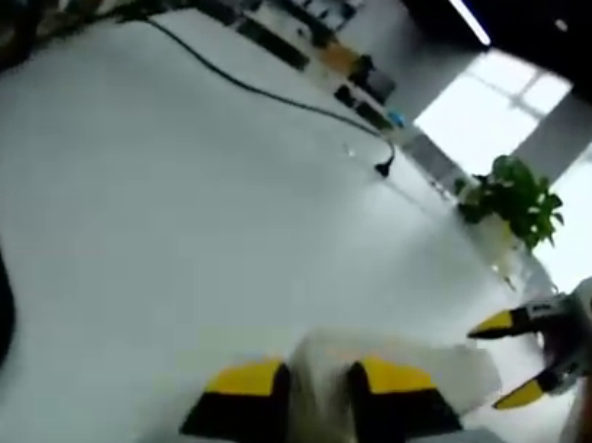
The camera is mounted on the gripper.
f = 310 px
**Question:** Is the potted plant at pixel (x=511, y=196) in excess of 2000 mm from the lens? Yes or no?
**Answer:** no

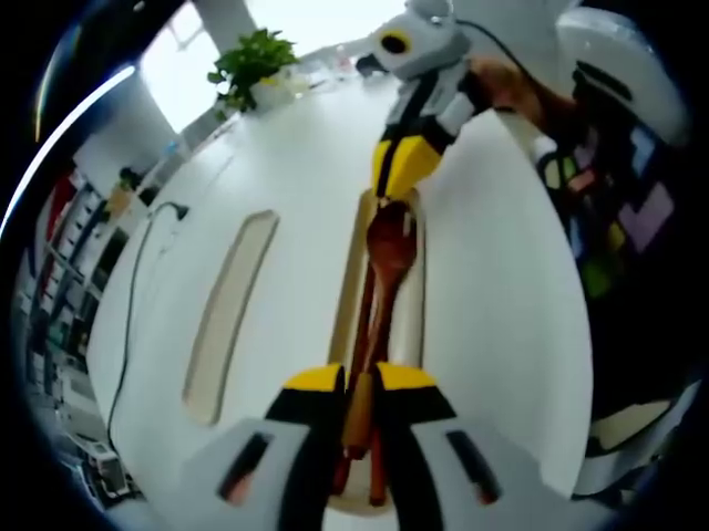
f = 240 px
**Question:** Is the large white desk at pixel (x=487, y=299) in excess of 54 mm from the lens? Yes or no?
**Answer:** yes

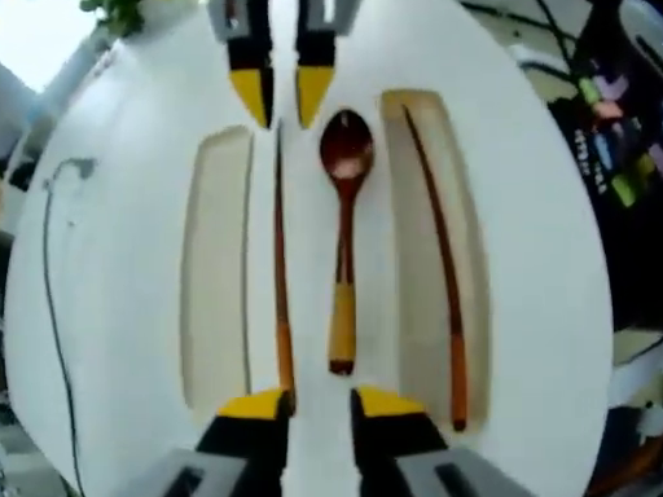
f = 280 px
**Question:** Is the spoon at pixel (x=345, y=241) in excess of 98 mm from the lens? Yes or no?
**Answer:** yes

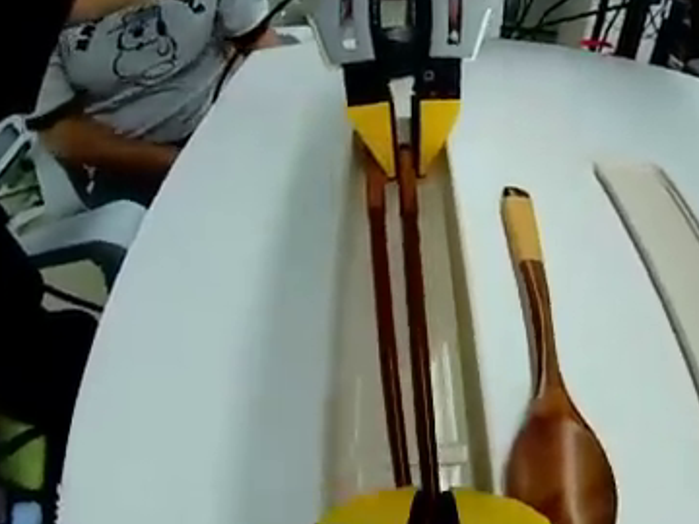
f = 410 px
**Question:** Is the chopsticks at pixel (x=418, y=327) in excess of 90 mm from the lens? Yes or no?
**Answer:** yes

